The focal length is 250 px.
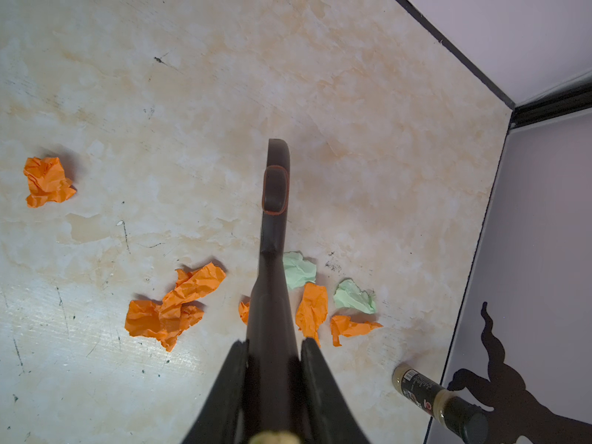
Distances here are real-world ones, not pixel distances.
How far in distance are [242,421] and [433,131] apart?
1.590 feet

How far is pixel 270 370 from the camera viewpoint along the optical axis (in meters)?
0.08

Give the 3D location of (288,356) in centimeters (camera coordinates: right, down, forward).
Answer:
(-0.3, 4.0, 8.1)

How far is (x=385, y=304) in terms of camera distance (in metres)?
0.40

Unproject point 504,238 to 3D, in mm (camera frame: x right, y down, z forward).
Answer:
(395, 28, 516)

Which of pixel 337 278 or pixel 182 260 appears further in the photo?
pixel 337 278

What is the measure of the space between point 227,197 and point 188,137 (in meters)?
0.08

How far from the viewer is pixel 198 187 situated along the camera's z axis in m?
0.29

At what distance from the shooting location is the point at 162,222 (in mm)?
271

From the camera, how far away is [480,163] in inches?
19.00

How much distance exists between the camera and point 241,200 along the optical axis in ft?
1.01

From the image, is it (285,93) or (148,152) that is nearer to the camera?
(148,152)

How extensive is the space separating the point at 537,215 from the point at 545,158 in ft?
0.36

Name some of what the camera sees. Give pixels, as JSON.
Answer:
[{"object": "hand brush", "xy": [275, 192]}]

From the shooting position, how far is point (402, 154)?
1.346 ft

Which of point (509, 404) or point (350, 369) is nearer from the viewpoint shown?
point (350, 369)

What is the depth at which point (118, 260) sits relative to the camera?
0.25m
